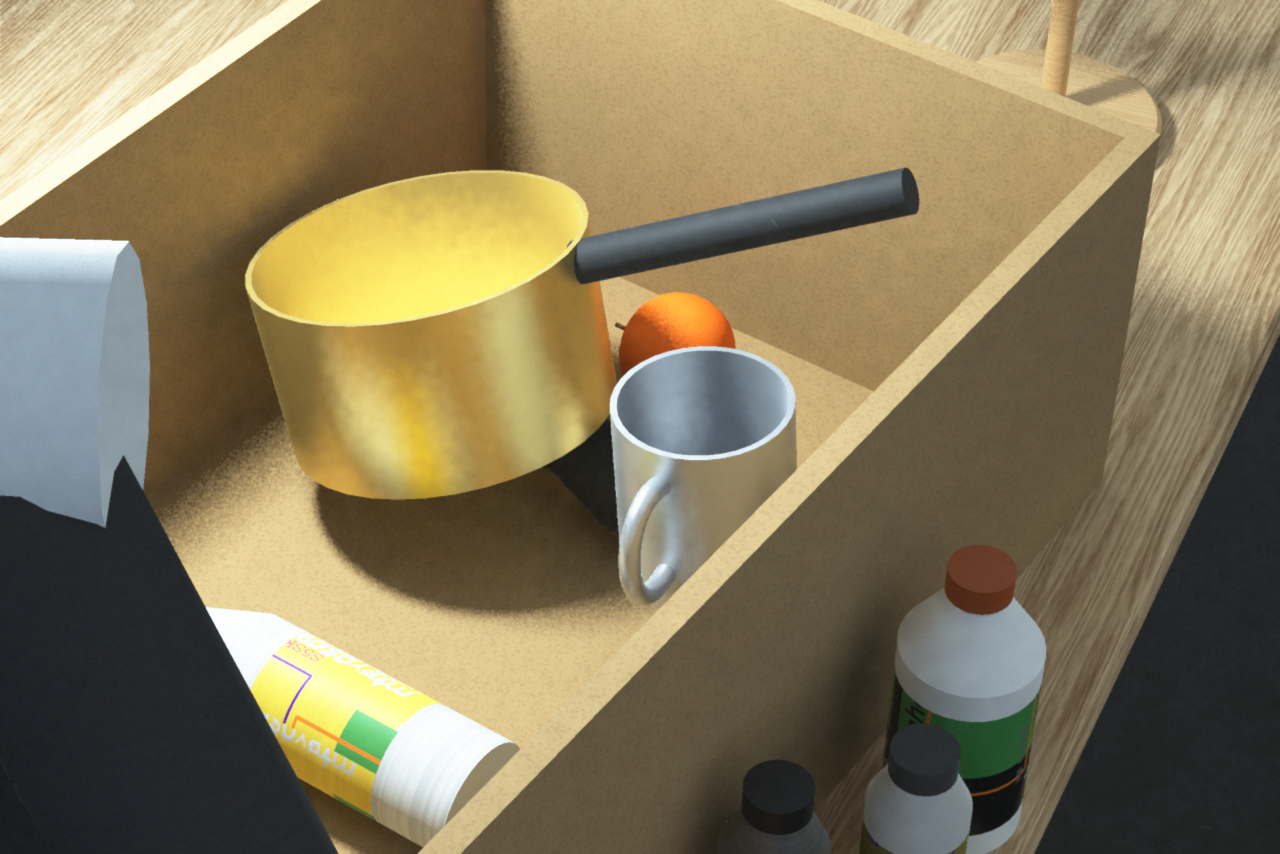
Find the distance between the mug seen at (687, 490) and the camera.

Roughly 1.37 m

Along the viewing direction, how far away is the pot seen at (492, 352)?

Roughly 1.44 m

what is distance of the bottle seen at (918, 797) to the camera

Roughly 1.30 m

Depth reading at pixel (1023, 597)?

Roughly 1.52 m

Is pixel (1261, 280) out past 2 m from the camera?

No

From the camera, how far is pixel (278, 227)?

Roughly 1.56 m

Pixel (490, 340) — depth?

Roughly 1.43 m

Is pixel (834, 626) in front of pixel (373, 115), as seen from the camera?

Yes

